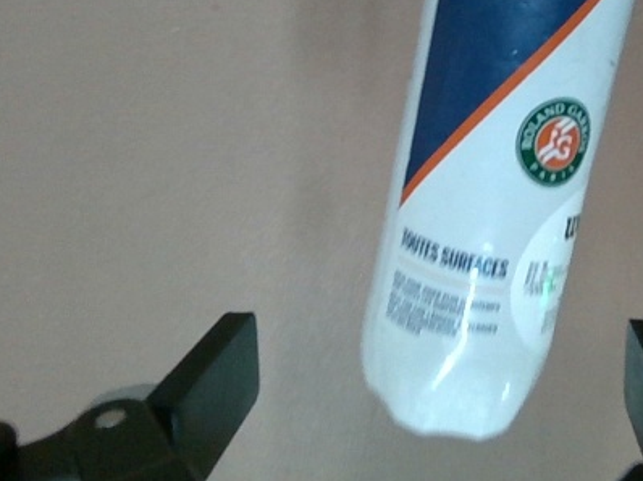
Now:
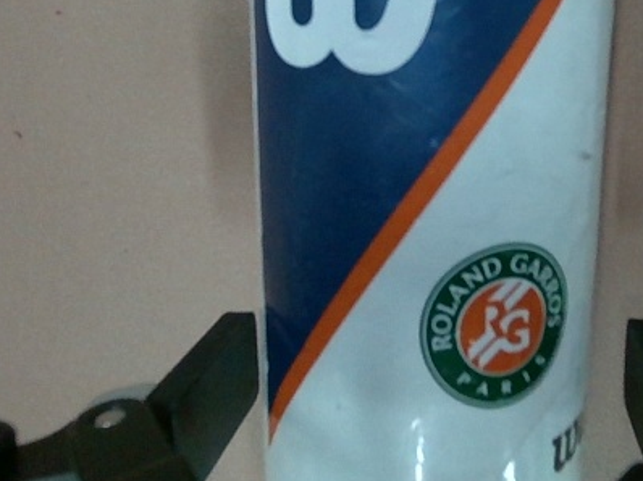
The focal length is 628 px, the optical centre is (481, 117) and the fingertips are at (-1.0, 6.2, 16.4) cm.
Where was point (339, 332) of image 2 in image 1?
[472, 132]
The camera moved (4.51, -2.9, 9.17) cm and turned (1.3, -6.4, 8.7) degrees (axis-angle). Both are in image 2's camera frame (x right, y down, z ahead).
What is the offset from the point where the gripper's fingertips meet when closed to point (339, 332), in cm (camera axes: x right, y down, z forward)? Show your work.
Match in image 1: (472, 132)
Lens distortion: small
With the camera's turn undone = (472, 132) rotated by (-1.3, 6.4, -8.7) degrees = (546, 142)
Disparity in x = 546 - 339 = 207 px
Pixels from centre = 546 - 481 = 65 px
Depth = (focal length * move right - pixels from centre * move ahead) / disparity = (628 * 4.51 - 65 * 9.17) / 207 = (2832.28 - 596.05) / 207 = 2236.23 / 207 = 10.8 cm
Right of the camera = (x - centre x) * depth / focal length = (339 - 481) * 10.8 / 628 = -2.4 cm
Down from the camera = (y - centre y) * depth / focal length = (332 - 117) * 10.8 / 628 = 3.7 cm
From the fingertips = (right, down, depth) - fingertips = (-2.4, 3.7, 10.8) - (-1.0, 6.2, 16.4) = (-1.4, -2.5, -5.6) cm
Between the fingers? no
